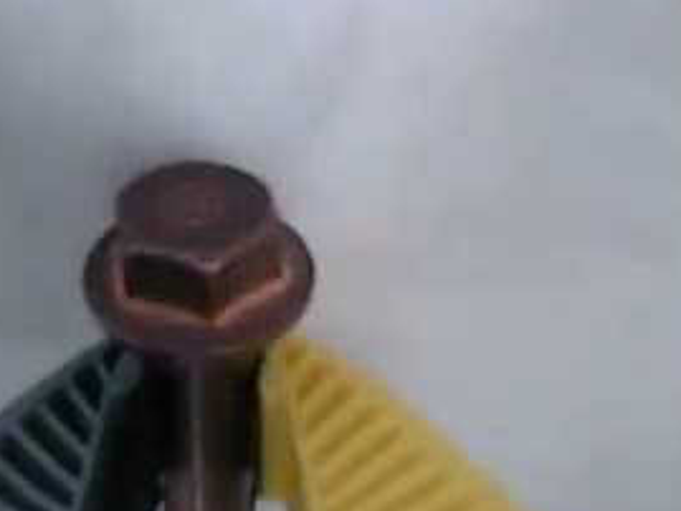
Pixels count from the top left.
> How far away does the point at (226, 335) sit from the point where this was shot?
10.5 centimeters.
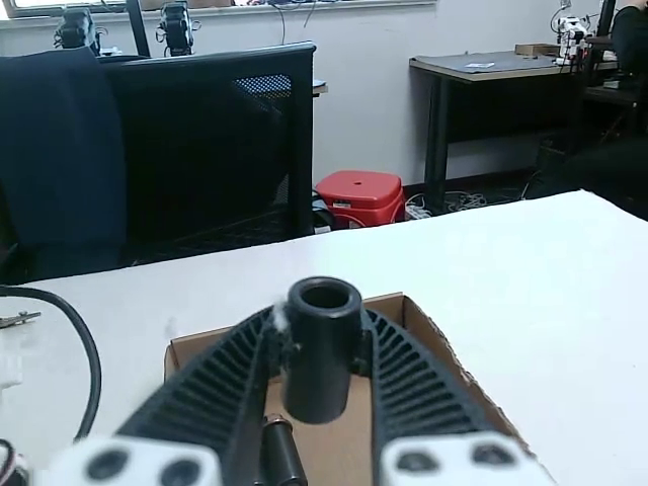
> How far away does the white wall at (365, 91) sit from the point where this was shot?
194.2 centimeters.
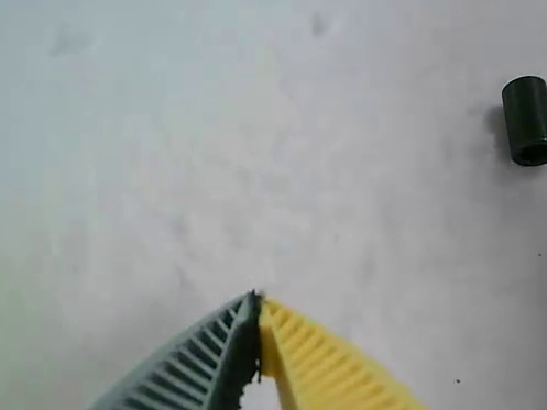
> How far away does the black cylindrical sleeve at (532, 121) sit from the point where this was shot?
19.4 centimeters.
